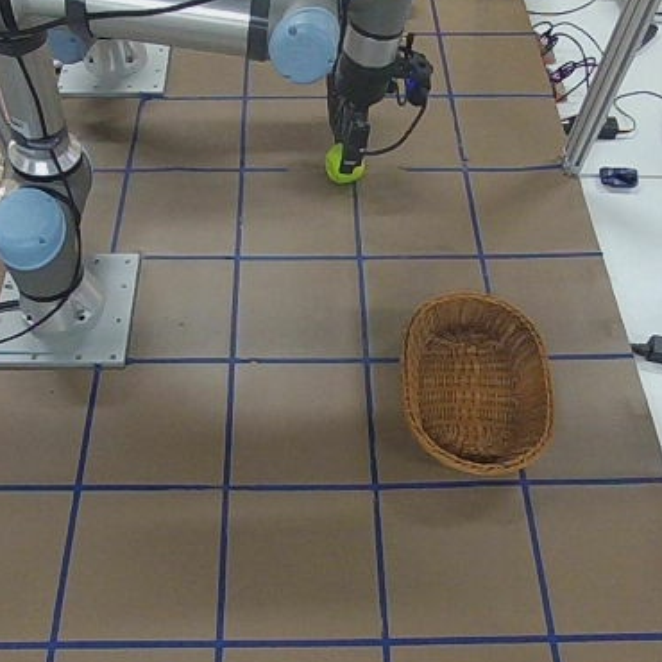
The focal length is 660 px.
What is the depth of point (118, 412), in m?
1.14
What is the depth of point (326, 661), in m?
0.93
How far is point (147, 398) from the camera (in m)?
1.15
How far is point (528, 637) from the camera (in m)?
0.95
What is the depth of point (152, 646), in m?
0.95
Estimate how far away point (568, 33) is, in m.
1.78
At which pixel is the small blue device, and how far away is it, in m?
(616, 178), 1.494 m
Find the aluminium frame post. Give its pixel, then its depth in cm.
(628, 31), 113.4 cm
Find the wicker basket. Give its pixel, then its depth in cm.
(478, 380), 114.0 cm
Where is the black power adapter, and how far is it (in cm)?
(657, 349), 125.7 cm
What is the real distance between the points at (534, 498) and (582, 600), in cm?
16.4
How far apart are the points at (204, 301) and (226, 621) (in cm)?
58.7
